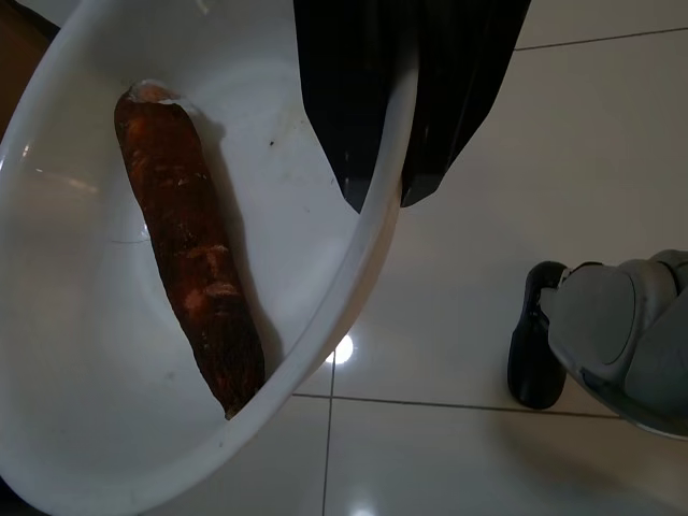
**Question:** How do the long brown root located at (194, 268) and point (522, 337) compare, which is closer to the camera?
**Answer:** The nearer one is the long brown root located at (194, 268).

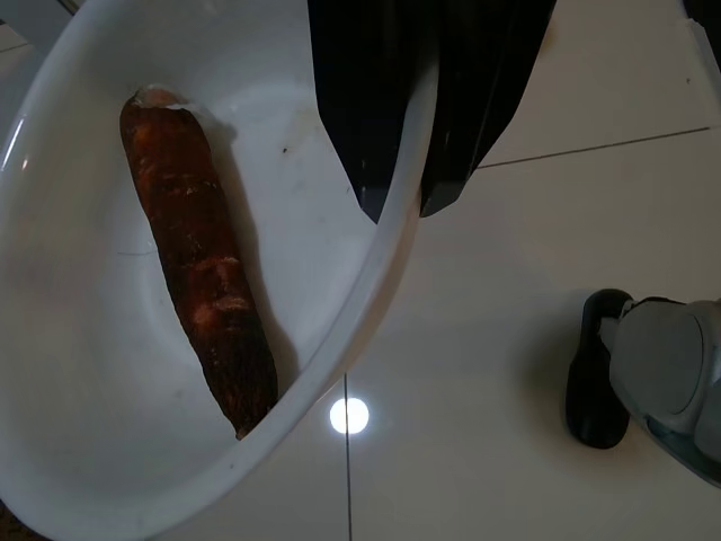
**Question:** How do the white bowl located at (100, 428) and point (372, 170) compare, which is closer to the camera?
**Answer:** The nearer one is point (372, 170).

